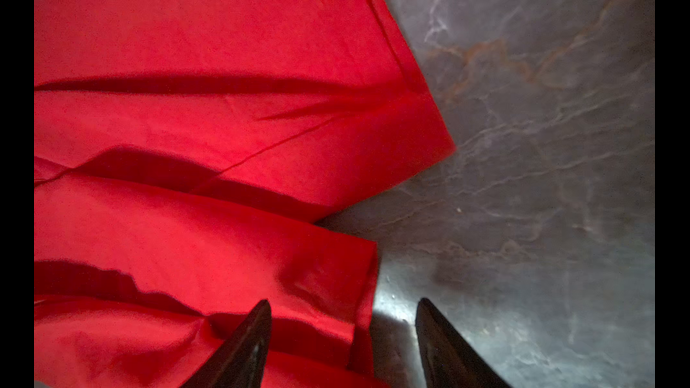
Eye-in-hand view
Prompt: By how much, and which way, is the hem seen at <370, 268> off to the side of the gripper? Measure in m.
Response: Right: 0.017 m.

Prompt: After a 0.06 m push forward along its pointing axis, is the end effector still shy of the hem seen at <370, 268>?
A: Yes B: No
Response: B

